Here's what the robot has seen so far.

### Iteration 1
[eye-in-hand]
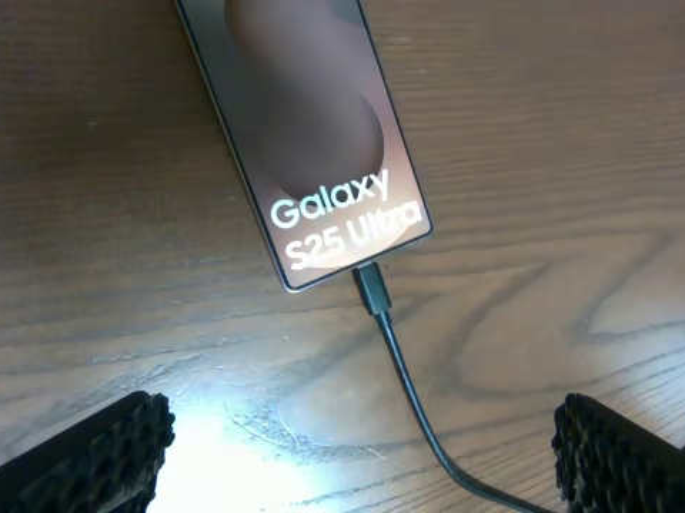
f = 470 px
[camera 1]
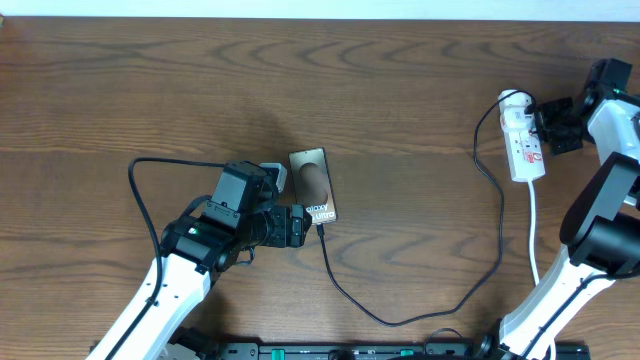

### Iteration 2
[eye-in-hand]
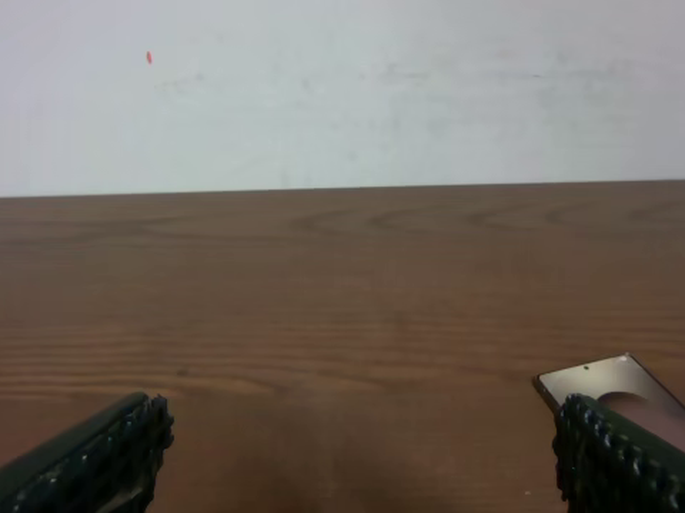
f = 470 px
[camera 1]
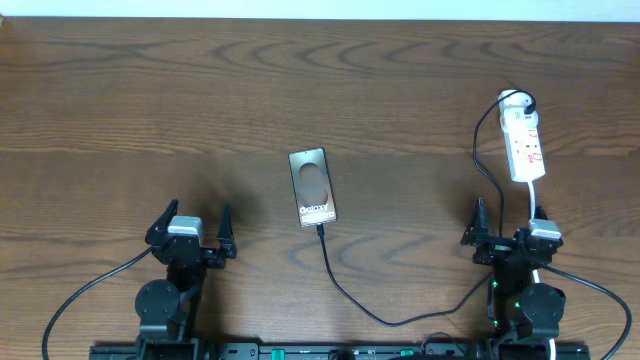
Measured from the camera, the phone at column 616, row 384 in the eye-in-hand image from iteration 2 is 0.301 meters away.
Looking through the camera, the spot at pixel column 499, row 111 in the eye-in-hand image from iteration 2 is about 0.570 meters away.
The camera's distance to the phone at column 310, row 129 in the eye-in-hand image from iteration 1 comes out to 0.201 meters.
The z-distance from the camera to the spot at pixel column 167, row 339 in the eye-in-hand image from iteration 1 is 0.192 meters.
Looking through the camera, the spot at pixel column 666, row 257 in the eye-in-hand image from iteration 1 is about 0.298 meters away.
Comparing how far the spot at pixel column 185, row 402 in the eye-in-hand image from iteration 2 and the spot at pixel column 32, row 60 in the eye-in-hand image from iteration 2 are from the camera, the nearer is the spot at pixel column 185, row 402 in the eye-in-hand image from iteration 2.
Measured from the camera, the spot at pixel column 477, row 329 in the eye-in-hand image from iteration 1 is 0.245 meters away.
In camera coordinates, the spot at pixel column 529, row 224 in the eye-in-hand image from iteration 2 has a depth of 0.522 meters.
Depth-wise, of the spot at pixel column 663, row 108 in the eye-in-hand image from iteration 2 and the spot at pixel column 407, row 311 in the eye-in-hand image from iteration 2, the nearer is the spot at pixel column 407, row 311 in the eye-in-hand image from iteration 2.
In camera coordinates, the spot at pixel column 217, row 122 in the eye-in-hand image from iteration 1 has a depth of 0.197 meters.
